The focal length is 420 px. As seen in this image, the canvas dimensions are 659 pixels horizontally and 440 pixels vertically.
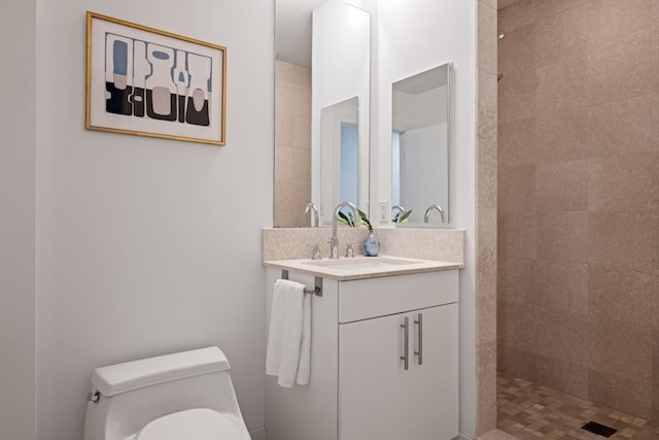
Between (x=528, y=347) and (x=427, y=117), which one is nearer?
(x=427, y=117)

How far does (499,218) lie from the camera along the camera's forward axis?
2869 mm

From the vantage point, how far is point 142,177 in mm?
1705

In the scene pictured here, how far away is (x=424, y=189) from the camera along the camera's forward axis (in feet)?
7.13

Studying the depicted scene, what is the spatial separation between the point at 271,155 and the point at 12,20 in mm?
1061

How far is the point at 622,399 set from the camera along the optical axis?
7.46 feet

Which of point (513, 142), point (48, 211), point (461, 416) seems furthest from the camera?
point (513, 142)

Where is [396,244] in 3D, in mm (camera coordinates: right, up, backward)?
(366, -134, -2293)

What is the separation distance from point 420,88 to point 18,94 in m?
1.70

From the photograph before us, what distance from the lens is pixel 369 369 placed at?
1634mm

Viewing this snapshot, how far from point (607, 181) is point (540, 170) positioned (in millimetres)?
391

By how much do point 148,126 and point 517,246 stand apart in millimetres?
2301

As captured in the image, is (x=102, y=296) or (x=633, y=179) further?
(x=633, y=179)

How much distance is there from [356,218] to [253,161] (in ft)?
2.31

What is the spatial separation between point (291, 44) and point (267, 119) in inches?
16.8

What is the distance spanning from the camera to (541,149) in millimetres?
2627

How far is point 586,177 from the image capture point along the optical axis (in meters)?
2.41

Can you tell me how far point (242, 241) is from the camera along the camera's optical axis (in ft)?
6.41

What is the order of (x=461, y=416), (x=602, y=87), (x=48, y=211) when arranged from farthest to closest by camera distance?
(x=602, y=87) → (x=461, y=416) → (x=48, y=211)

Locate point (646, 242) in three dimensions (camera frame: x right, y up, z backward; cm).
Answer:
(164, -12, -218)

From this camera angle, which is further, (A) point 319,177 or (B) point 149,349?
(A) point 319,177

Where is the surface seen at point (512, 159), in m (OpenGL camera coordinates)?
(1.20, 0.40, -2.78)

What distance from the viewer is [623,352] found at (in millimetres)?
2271
